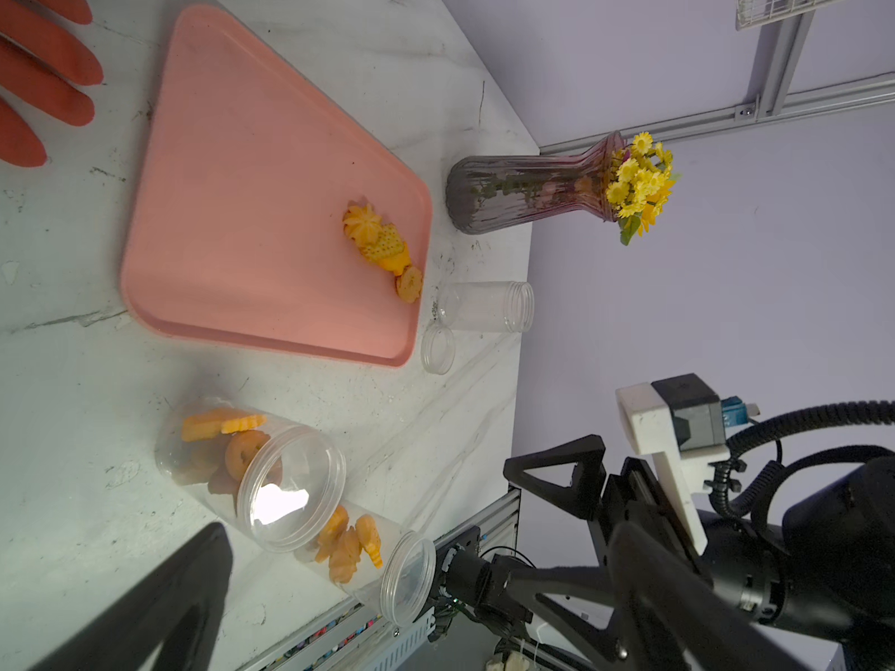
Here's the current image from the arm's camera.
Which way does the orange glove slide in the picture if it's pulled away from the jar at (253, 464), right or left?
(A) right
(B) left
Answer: B
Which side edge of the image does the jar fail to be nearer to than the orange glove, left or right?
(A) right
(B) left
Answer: B
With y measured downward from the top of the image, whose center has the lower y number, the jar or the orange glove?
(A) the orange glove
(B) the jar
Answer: A
